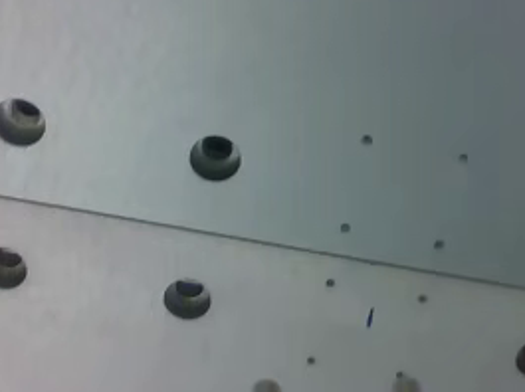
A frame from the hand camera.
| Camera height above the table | 15.5in |
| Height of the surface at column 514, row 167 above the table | 0.0in |
